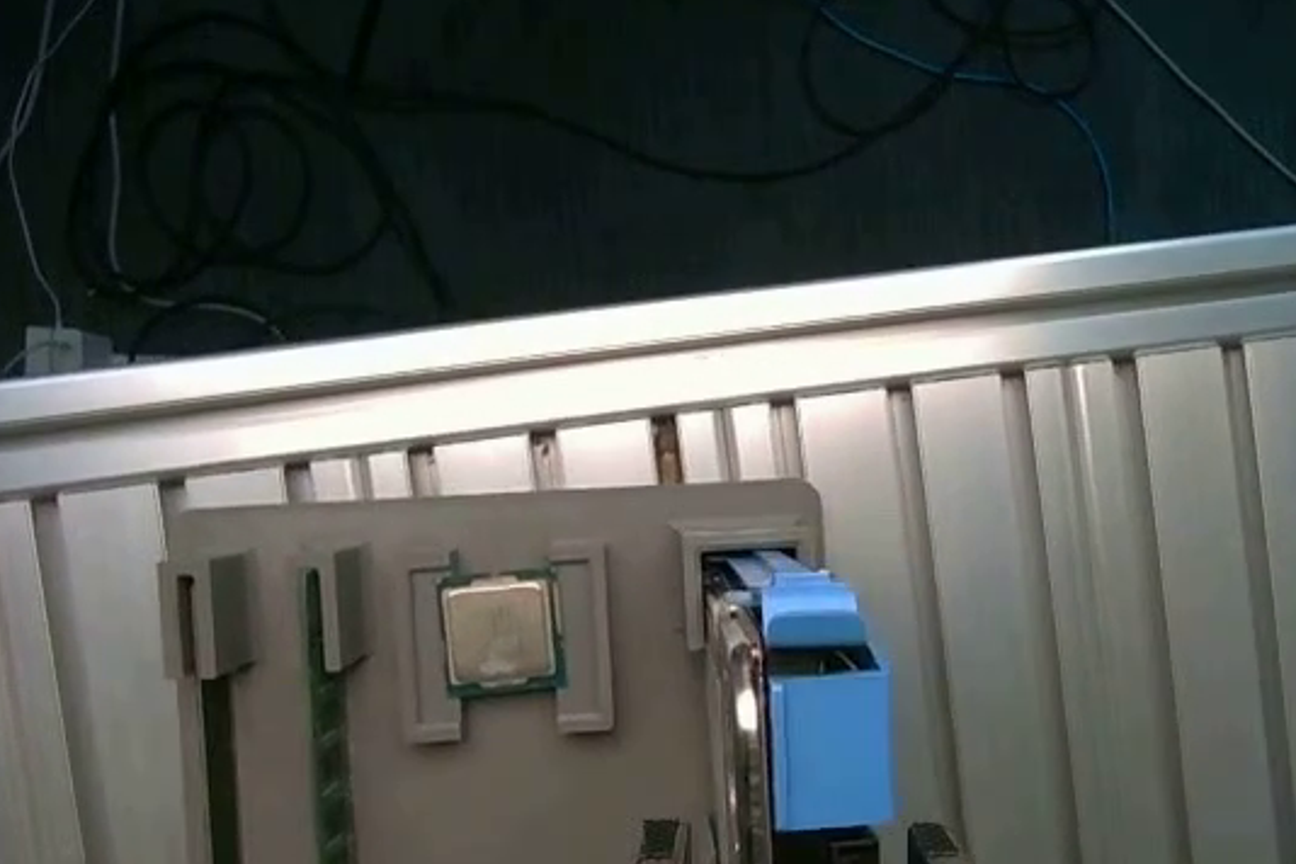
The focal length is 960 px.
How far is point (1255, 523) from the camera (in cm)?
33.6
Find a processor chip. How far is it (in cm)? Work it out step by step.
Pixel: (496, 617)
Opposite edges: (495, 576), (505, 687)
Apparent size = sqrt((505 - 495)**2 + (687 - 576)**2) = 111 px
Physical size ~ 3.5 cm
Distance from the camera = focal length * physical size / apparent size = 960 * 3.5 / 111 = 30.3 cm
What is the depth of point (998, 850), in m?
0.33
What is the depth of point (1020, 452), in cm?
32.9
